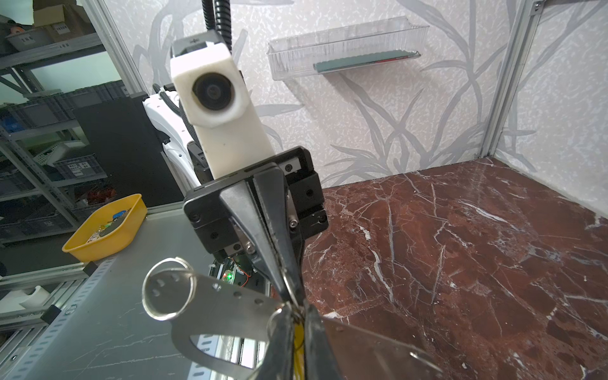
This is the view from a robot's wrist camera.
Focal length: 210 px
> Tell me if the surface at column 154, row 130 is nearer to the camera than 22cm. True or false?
false
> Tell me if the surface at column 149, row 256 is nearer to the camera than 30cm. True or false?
false
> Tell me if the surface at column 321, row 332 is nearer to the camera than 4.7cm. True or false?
false
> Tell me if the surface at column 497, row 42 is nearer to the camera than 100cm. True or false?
true
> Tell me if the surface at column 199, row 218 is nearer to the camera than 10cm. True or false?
false
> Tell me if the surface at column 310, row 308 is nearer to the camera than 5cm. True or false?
false
